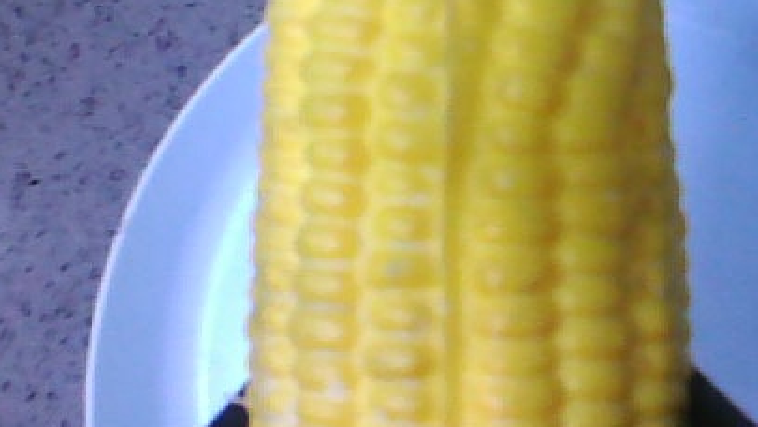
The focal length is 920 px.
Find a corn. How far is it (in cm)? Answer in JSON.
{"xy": [468, 323], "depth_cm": 7.8}
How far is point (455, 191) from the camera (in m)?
0.080
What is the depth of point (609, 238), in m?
0.083
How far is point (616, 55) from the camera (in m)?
0.086
